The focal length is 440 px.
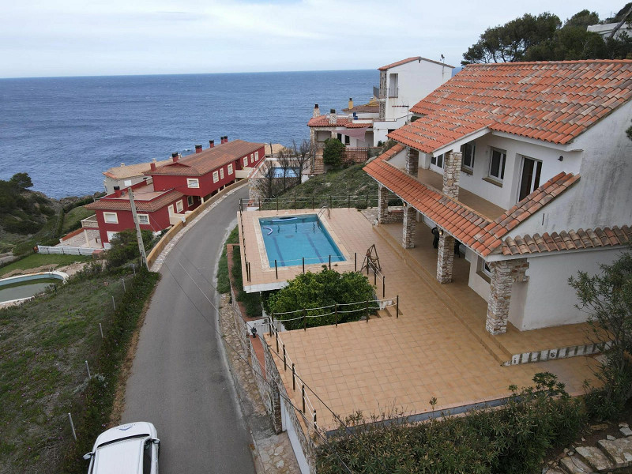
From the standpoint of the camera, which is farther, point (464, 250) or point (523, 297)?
point (464, 250)

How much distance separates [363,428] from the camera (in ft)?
31.3

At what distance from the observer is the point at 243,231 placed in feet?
80.2

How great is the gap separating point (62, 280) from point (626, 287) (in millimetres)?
40400

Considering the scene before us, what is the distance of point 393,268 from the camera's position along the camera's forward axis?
739 inches

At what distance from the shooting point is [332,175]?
140ft

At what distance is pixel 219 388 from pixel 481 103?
48.4 ft

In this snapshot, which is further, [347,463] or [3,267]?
[3,267]

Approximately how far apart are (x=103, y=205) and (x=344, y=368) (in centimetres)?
3768

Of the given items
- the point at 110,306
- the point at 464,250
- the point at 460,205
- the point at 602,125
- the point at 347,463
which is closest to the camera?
the point at 347,463

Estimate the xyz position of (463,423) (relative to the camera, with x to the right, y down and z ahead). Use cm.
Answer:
(319, 403, 961)

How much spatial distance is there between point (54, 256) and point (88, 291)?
80.7 ft

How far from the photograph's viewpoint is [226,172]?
54.7 meters

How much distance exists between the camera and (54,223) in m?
60.8

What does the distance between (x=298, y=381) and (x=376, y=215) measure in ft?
50.2

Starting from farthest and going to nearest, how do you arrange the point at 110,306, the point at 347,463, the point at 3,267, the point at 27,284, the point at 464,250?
the point at 3,267, the point at 27,284, the point at 110,306, the point at 464,250, the point at 347,463

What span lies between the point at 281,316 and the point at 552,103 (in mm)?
10845

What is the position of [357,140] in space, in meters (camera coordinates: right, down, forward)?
(4.87, -11.37, 52.19)

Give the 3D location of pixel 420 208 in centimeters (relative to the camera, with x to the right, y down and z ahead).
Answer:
(380, -105, 1611)

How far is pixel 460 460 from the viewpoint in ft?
27.7

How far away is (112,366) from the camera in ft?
60.1

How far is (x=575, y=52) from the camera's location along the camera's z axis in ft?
115

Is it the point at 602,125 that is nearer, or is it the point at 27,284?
the point at 602,125
